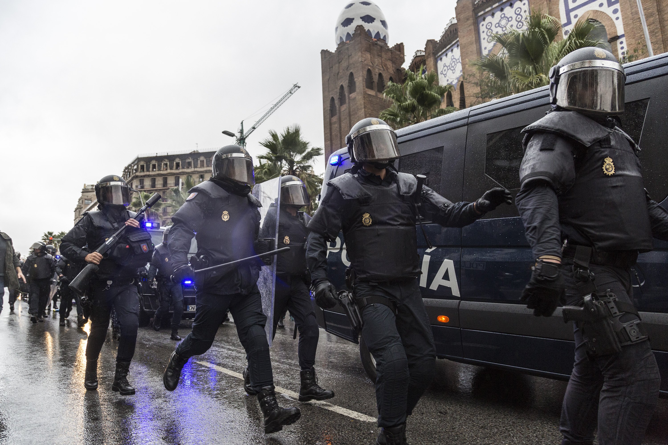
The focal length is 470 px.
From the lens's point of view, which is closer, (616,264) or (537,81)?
(616,264)

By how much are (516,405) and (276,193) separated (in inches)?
103

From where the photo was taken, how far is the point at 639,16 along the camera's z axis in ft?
52.7

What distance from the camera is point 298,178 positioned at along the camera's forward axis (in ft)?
16.3

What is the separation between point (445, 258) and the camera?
12.6 ft

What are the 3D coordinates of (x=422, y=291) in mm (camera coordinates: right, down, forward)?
(758, 596, 4027)

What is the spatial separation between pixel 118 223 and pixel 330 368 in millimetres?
2737

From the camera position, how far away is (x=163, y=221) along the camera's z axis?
67562 millimetres

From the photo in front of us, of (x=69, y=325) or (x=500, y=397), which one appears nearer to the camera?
(x=500, y=397)

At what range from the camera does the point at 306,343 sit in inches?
166

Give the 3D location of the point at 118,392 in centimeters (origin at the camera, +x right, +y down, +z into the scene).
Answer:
(-197, 156, 429)

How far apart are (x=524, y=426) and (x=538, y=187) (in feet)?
6.55

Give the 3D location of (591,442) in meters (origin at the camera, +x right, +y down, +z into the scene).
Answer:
(1.13, 0.96, 2.05)

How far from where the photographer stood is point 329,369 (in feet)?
17.0

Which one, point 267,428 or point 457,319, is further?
point 457,319

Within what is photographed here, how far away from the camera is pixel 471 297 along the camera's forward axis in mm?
3648

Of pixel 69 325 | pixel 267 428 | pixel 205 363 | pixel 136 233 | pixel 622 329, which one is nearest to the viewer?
pixel 622 329

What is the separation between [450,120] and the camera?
4.11m

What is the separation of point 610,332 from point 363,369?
3.53 metres

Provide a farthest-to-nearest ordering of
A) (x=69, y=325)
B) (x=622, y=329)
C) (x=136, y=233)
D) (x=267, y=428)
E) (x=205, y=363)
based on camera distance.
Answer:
1. (x=69, y=325)
2. (x=205, y=363)
3. (x=136, y=233)
4. (x=267, y=428)
5. (x=622, y=329)

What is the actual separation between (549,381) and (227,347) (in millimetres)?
4171

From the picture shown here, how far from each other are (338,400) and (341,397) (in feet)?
0.31

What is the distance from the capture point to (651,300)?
2775 mm
